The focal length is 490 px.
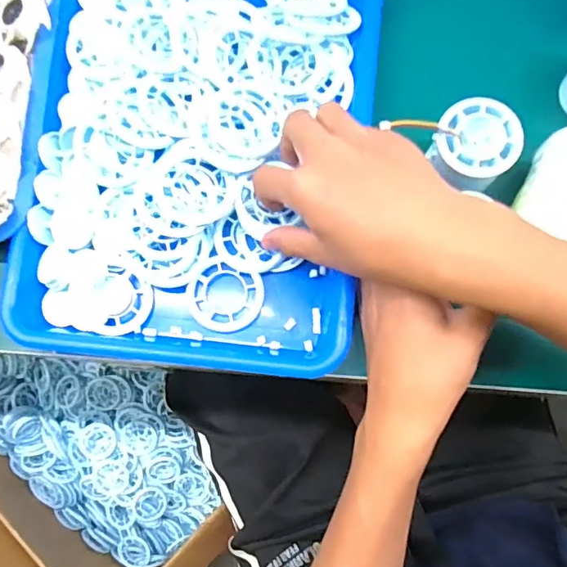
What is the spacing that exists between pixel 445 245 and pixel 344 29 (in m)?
0.229

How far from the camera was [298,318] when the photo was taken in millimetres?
366

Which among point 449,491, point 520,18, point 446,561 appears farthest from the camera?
point 449,491

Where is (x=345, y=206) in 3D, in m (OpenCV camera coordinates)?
(0.033, -0.040, 0.277)

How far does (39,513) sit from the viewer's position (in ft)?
2.349

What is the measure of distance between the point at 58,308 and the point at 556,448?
0.524m

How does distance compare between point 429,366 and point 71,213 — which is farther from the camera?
point 71,213

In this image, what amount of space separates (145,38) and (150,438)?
0.586 meters

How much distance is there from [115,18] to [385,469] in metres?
0.388

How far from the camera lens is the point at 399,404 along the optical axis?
0.997 feet

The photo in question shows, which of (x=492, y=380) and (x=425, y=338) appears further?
(x=492, y=380)

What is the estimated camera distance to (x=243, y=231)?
1.225ft

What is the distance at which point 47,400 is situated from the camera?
0.791 metres

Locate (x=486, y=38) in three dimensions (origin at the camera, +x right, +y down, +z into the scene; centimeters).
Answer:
(16.6, -19.8, 44.4)

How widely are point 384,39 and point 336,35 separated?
0.177ft

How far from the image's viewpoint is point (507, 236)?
0.260 metres

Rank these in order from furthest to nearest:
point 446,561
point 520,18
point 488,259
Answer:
point 520,18 > point 446,561 > point 488,259

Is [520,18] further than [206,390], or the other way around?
[206,390]

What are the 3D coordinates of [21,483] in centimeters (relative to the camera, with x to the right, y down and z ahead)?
(-42.9, 32.7, 74.2)

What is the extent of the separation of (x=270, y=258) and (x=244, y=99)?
116 mm

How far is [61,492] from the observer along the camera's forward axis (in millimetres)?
747

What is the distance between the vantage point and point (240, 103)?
0.376m

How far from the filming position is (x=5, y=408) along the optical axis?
2.551 ft
